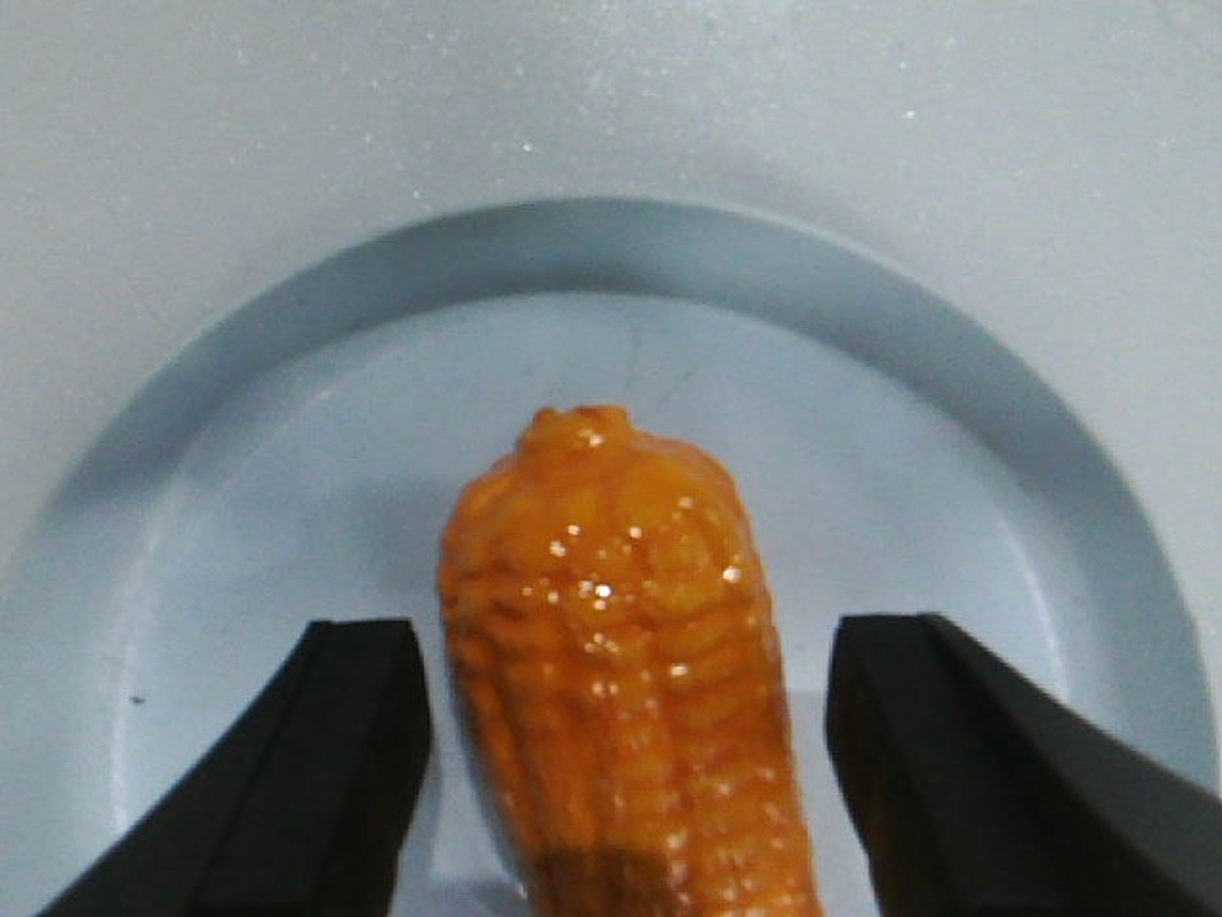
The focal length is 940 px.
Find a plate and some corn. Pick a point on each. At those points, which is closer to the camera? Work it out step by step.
Plate: at (277, 478), depth ≈ 14.5 cm
Corn: at (608, 606), depth ≈ 11.4 cm
Compare the depths: 11.4 < 14.5
Closer to the camera: corn
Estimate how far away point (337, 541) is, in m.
0.146
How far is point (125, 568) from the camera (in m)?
0.145
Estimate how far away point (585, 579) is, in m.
0.114
